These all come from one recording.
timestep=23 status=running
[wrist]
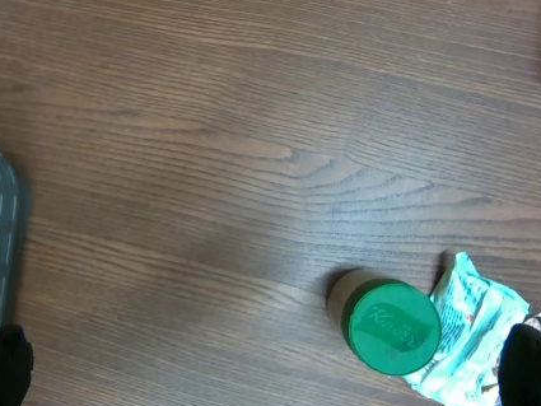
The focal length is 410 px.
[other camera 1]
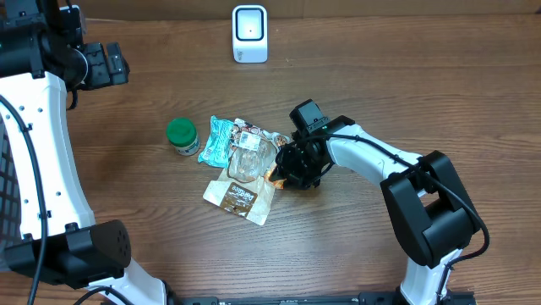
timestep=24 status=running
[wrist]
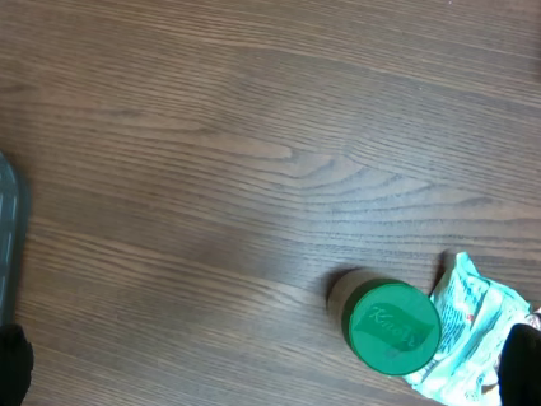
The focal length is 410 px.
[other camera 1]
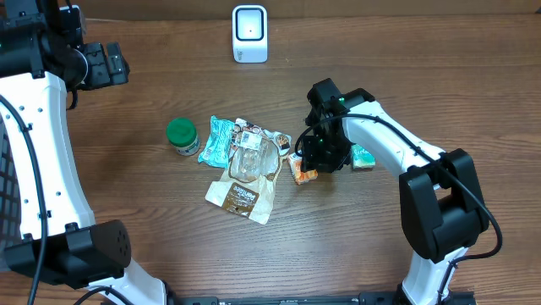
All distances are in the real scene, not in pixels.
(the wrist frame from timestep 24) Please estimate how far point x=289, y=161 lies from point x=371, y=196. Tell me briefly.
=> I get 8.1 centimeters.
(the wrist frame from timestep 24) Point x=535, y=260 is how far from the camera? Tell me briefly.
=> It's 39.0 centimeters away.
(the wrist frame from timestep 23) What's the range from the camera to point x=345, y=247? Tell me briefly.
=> Somewhere near 38.3 centimeters.
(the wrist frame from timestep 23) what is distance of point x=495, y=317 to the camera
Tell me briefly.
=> That's 34.6 centimeters.
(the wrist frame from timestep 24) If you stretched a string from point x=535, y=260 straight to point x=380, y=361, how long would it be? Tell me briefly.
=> I get 19.7 centimeters.
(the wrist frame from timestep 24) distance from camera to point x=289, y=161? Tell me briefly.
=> About 38.5 centimeters from the camera.
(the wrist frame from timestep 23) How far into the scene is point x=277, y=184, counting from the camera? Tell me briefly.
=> Looks like 38.4 centimeters.
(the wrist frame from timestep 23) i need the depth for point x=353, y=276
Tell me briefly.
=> Its depth is about 36.2 centimeters.
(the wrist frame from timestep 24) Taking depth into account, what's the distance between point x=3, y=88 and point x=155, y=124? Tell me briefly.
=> Roughly 15.3 centimeters in a straight line.
